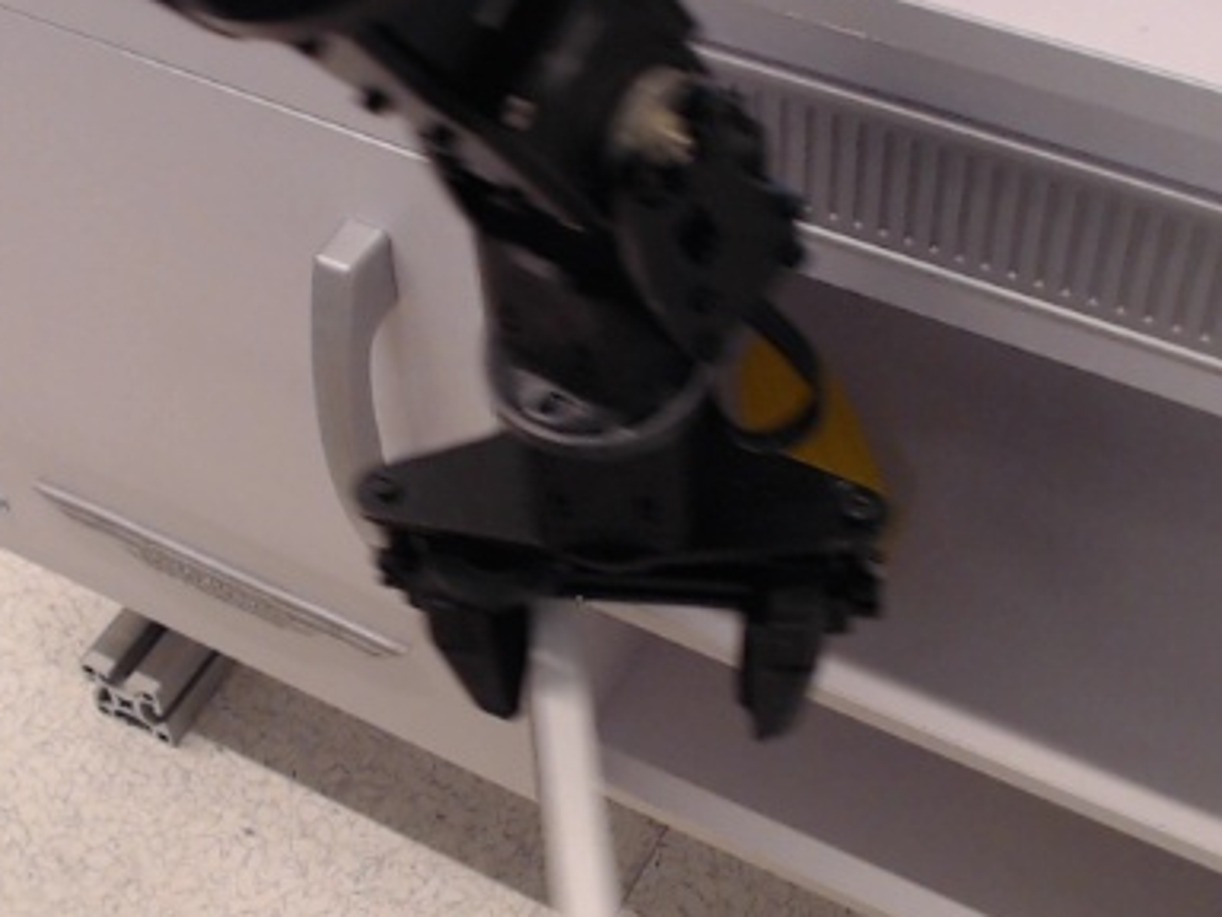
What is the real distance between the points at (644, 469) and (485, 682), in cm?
8.6
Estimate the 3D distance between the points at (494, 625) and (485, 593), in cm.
1.2
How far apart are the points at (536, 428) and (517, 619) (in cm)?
9.8
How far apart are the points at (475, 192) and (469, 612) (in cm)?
10.2
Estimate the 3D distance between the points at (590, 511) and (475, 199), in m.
0.07
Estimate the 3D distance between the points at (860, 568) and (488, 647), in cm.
7.8
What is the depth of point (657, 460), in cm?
34.2
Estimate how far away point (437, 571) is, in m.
0.38
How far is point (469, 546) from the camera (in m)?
0.38
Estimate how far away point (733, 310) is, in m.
0.32
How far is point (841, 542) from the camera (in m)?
0.36
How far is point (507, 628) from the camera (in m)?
0.41
